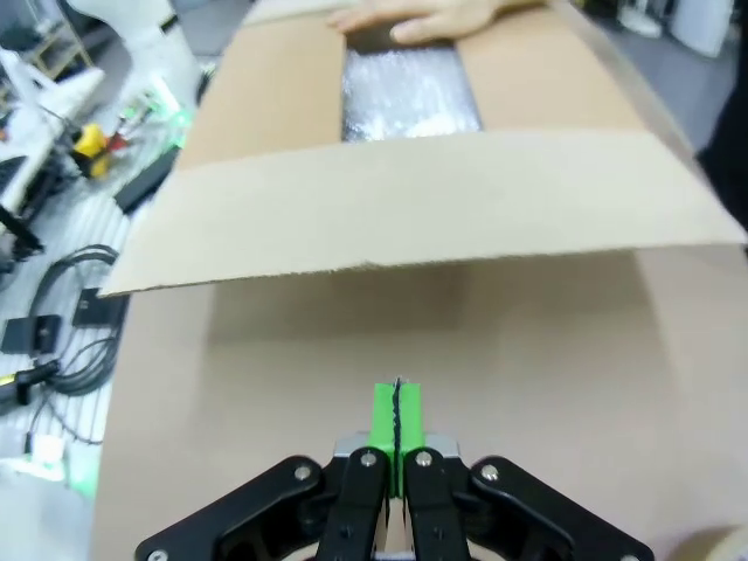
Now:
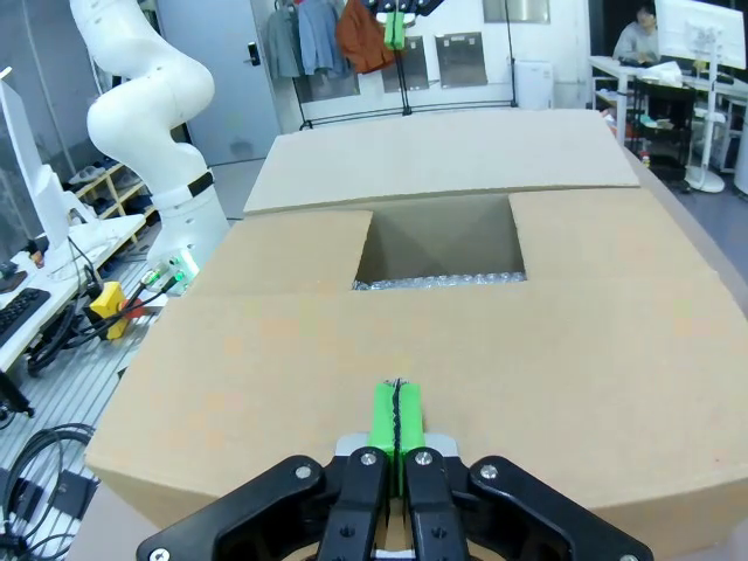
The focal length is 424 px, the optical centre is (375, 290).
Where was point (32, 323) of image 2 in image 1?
[15, 184]
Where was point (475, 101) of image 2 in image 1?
out of view
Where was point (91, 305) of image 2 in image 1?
[77, 148]
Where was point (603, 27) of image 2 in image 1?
out of view
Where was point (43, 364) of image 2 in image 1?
[35, 215]
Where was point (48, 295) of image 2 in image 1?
[26, 158]
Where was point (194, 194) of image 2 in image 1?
[165, 33]
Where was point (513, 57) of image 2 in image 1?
out of view
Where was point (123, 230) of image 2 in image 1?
[85, 86]
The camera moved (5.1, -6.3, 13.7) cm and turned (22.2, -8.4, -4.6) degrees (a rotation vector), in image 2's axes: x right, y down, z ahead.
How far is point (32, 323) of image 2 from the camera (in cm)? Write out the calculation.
Match in image 1: (15, 184)
Lens distortion: too large to triangulate
Estimated depth ≈ 65.9 cm
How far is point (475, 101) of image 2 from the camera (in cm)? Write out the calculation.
Match in image 1: out of view, so can't triangulate
Estimated depth ≈ 376.2 cm
